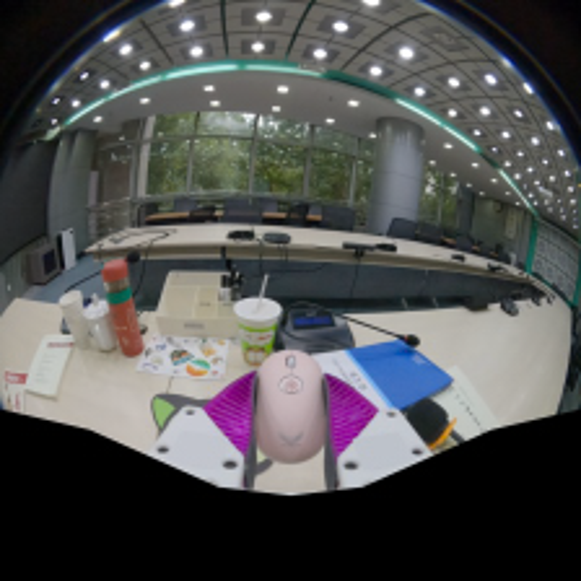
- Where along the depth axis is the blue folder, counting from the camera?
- Looks like 43.6 centimeters.
